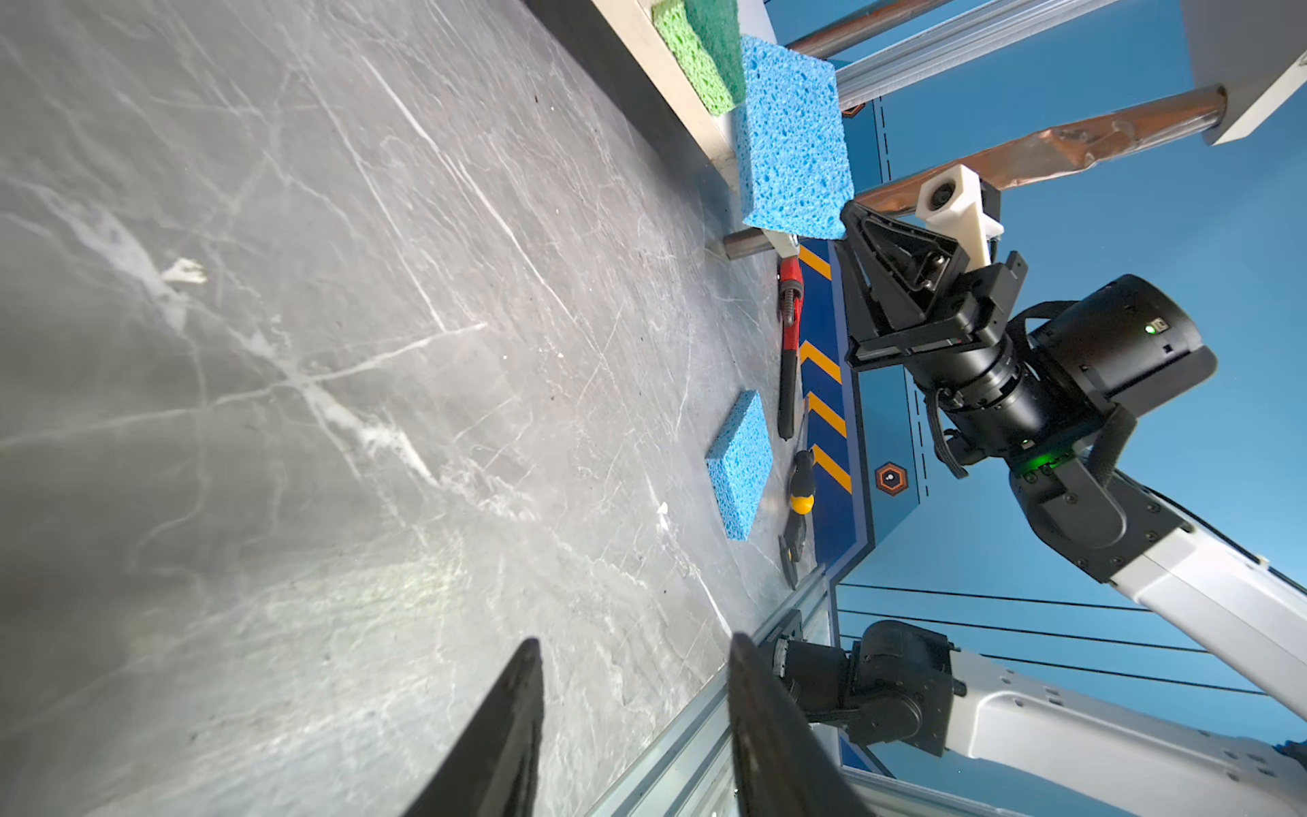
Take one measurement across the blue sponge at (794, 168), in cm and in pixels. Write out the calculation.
Real size ~ 12.1 cm
Opposite edges: (782, 47), (801, 236)
Size in pixels = sqrt((801 - 782)**2 + (236 - 47)**2) = 190 px
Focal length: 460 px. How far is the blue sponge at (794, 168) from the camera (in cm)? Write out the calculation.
Distance = focal length * real size / size in pixels = 460 * 12.1 / 190 = 29.3 cm
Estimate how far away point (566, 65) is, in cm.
24.4
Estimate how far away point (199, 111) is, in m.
0.11
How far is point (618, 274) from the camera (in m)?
0.27
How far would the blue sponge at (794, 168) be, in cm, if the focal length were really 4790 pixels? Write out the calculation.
Distance = focal length * real size / size in pixels = 4790 * 12.1 / 190 = 305.0 cm
